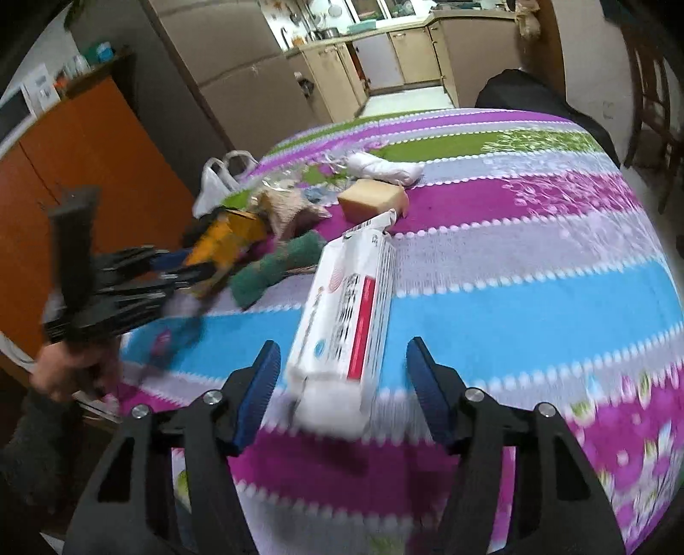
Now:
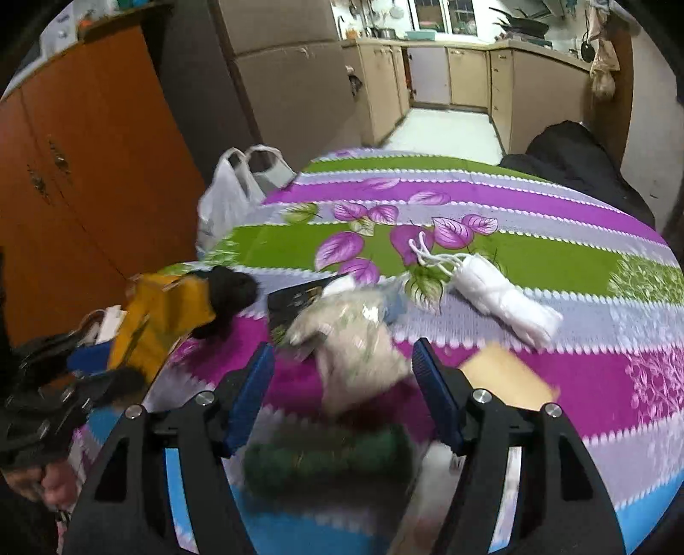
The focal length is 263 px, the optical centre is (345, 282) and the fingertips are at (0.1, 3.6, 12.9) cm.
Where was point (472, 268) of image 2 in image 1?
[353, 158]
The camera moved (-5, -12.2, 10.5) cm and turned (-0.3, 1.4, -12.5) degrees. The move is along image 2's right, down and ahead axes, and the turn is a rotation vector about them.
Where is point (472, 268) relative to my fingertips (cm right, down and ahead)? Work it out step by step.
Match in image 1: (353, 158)
Lens distortion: too large to triangulate
Depth by eye: about 15.9 cm
Right of the camera: about 8.4 cm
Down from the camera: about -0.9 cm
Offset = (right, down, depth) - fingertips = (8.4, -0.9, 15.9) - (0.1, 3.6, 12.9) = (8.3, -4.5, 3.0) cm
Between the fingers? no
